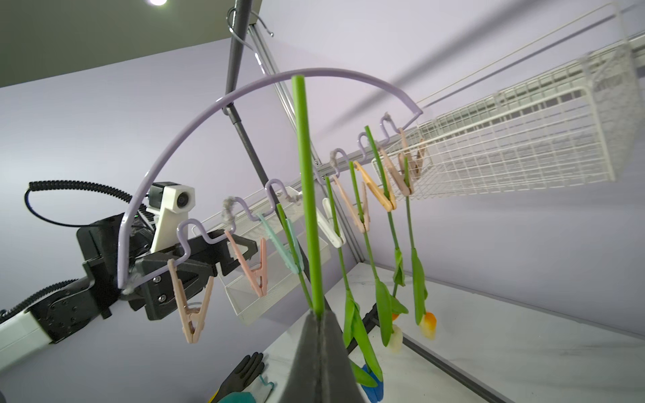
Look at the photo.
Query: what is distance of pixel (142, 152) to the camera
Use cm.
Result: Approximately 66.1 centimeters.
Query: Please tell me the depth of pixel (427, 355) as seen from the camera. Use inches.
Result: Maybe 18.0 inches.
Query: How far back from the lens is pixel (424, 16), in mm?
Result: It's roughly 395 millimeters from the lens.
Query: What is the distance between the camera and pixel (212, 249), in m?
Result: The camera is 0.336 meters from pixel (212, 249).
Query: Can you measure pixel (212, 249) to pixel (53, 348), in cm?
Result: 60.2 centimeters
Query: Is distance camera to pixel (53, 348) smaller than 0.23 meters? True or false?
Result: False.
